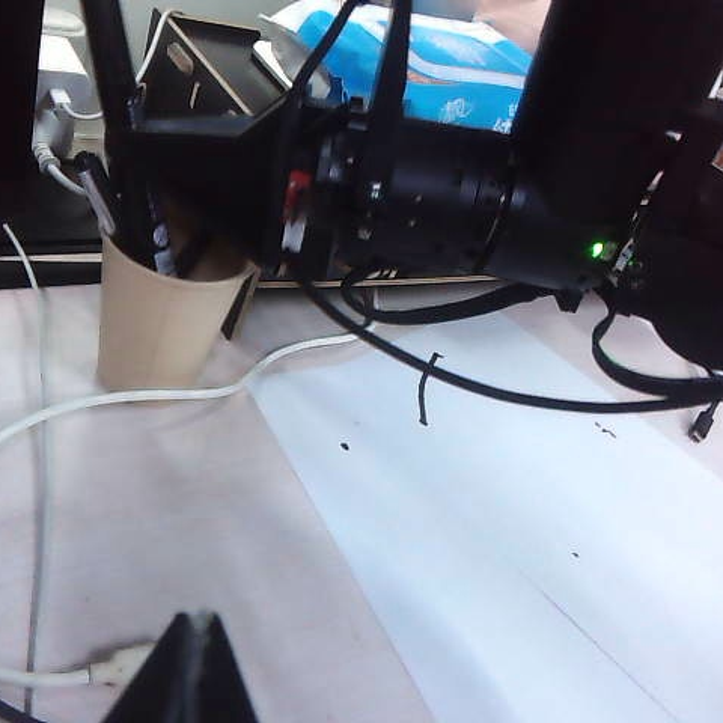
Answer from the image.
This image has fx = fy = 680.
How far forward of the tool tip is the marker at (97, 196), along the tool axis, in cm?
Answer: 22.0 centimeters in the pointing direction.
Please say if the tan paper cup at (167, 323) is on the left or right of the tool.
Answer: For the tan paper cup at (167, 323), it's left.
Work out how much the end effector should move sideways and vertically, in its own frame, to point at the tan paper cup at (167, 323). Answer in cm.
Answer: Move the gripper 4.0 centimeters to the left and 6.0 centimeters down.
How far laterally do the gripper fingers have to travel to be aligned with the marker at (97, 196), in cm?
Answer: Around 6.4 centimeters to the left.
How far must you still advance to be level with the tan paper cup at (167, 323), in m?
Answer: That'd be 0.225 meters.
